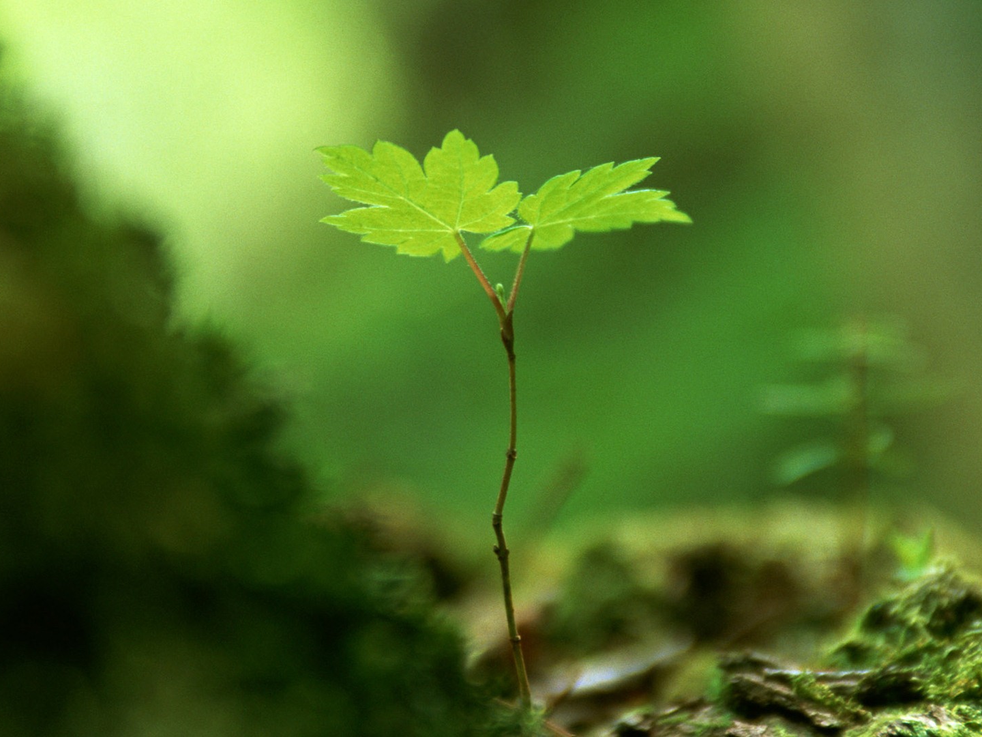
(1) I'm curious how long the thin brown stem seen at (510, 459) is. Round it. Answer in a sentence.
Solution: The longest visible dimension of the thin brown stem seen at (510, 459) is 9cm.
(2) Would you mind estimating how wide the young sprout seen at (507, 224) is? Round it. Answer in a sentence.
Solution: The estimated width of the young sprout seen at (507, 224) is 7cm.
(3) Let me know the depth of the green maple-shaped leaf seen at (586, 207). Round it. Answer in a sentence.
Solution: The green maple-shaped leaf seen at (586, 207) appears at a camera distance of 18cm.
(4) Work out how long the young sprout seen at (507, 224) is. Round it. Answer in a sentence.
Solution: In the real world, the longest dimension of the young sprout seen at (507, 224) is about 11cm.
